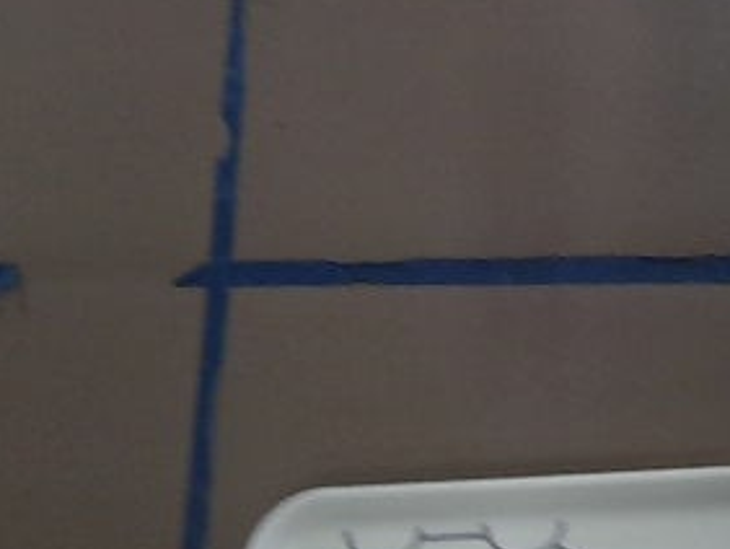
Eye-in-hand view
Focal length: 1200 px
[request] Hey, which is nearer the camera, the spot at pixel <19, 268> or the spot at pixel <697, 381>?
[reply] spot at pixel <697, 381>
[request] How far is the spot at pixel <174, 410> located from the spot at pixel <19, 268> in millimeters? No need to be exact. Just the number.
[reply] 94
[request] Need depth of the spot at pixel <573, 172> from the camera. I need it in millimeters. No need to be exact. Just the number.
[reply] 419
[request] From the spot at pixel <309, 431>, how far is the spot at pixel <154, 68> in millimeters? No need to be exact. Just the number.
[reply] 164
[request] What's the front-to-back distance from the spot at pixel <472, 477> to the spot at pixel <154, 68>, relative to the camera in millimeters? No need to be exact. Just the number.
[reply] 88
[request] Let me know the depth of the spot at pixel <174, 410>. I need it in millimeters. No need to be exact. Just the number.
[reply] 459
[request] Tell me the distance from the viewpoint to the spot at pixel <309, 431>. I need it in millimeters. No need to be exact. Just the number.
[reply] 436
